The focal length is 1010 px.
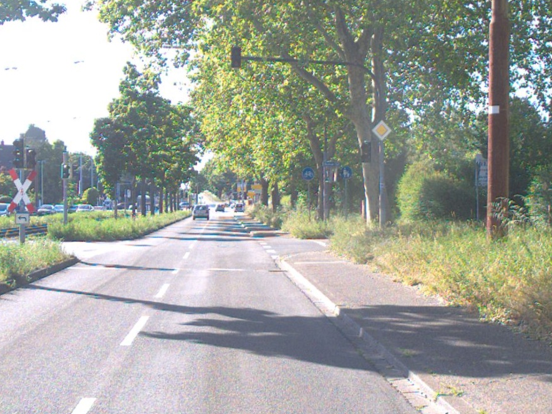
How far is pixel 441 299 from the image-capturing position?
15.0 meters

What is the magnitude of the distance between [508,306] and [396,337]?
7.31 ft

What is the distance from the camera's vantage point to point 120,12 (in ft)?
100

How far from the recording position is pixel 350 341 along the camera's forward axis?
1142 cm

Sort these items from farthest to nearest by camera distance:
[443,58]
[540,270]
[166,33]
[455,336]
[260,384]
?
1. [443,58]
2. [166,33]
3. [540,270]
4. [455,336]
5. [260,384]

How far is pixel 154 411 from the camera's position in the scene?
7.37m

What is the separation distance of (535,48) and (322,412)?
2759 centimetres

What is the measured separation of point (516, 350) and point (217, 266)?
15.1 m

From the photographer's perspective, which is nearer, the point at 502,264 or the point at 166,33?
the point at 502,264

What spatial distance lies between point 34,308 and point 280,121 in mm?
40830

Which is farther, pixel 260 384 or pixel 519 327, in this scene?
pixel 519 327

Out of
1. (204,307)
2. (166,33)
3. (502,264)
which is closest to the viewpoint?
(502,264)

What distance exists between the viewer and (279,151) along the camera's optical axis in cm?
6325

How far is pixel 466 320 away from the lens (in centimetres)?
1234

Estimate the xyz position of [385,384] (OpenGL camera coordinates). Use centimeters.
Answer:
(94, -145, -868)

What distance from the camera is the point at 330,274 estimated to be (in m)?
20.6

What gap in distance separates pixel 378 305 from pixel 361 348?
142 inches

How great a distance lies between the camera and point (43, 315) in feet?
44.7

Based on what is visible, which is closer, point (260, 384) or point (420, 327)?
point (260, 384)

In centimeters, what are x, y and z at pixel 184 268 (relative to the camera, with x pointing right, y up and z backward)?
(-216, -138, -2370)

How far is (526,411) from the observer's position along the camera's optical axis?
713 centimetres

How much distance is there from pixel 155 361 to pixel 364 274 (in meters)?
10.8

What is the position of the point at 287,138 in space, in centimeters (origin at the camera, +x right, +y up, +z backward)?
(60, 361, -5521)
